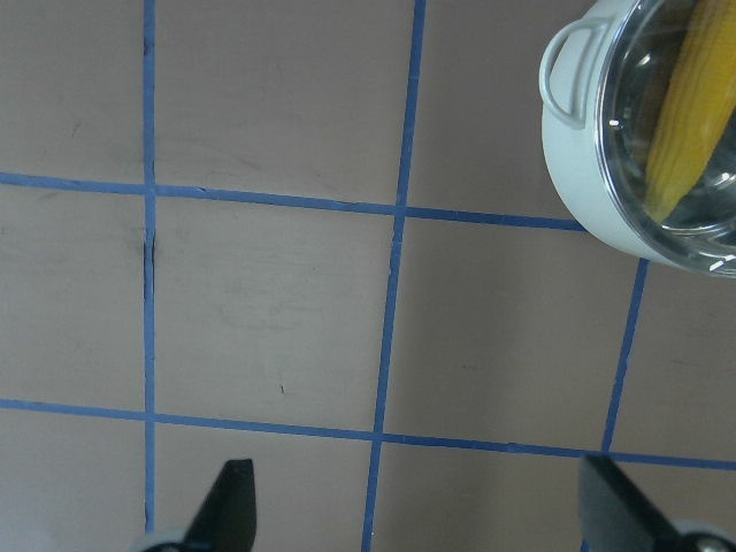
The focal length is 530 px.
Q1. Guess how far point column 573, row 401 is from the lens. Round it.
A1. ~0.55 m

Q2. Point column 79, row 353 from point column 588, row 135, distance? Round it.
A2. ~0.52 m

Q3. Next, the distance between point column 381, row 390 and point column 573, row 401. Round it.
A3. ~0.20 m

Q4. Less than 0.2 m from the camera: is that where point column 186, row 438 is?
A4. nope

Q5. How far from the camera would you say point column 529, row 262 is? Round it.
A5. ~0.52 m

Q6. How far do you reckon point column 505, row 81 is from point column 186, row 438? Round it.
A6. ~0.48 m

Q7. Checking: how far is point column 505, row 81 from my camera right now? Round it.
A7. ~0.48 m

